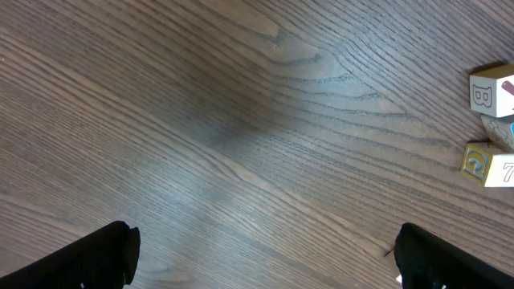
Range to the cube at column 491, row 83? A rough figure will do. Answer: The cube at column 491, row 83 sits 19 cm from the camera.
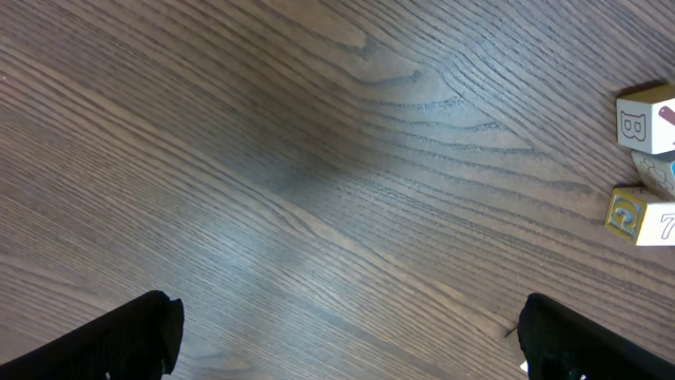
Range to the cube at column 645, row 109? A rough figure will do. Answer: The cube at column 645, row 109 sits 19 cm from the camera.
